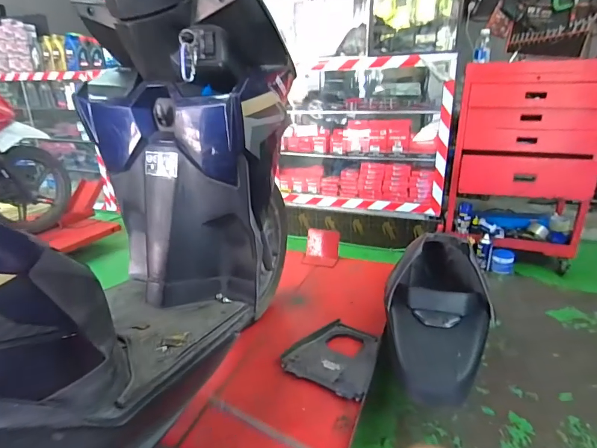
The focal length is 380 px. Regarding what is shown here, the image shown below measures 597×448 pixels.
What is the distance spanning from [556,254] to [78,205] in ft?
8.97

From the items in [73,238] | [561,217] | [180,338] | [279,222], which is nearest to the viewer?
[180,338]

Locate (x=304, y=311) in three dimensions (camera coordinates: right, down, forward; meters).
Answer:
(0.023, 0.344, 1.489)

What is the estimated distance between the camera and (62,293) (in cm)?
44.3

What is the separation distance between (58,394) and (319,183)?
1952mm

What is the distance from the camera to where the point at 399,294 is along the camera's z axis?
1.13 m

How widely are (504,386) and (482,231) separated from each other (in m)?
0.95

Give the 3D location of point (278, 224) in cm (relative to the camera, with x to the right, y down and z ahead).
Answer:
(-7.1, 0.1, 138.3)

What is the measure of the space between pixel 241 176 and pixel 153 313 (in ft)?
1.15

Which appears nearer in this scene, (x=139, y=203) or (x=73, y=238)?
(x=139, y=203)

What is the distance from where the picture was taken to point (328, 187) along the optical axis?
227.6cm

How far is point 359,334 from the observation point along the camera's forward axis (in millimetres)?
1195

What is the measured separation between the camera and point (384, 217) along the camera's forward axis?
6.972 ft

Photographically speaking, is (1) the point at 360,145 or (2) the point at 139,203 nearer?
(2) the point at 139,203

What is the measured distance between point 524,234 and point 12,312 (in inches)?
87.00

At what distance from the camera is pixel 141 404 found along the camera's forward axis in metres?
0.53

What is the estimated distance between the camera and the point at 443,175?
77.45 inches

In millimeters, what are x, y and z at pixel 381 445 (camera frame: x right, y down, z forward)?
(224, 593, 1018)

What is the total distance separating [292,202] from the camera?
2.41 meters

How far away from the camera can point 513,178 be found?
1818mm

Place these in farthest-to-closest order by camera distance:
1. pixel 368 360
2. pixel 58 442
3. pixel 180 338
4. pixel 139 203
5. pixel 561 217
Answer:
1. pixel 561 217
2. pixel 368 360
3. pixel 139 203
4. pixel 180 338
5. pixel 58 442

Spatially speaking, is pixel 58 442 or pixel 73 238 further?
pixel 73 238

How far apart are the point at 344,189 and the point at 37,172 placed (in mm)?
1766
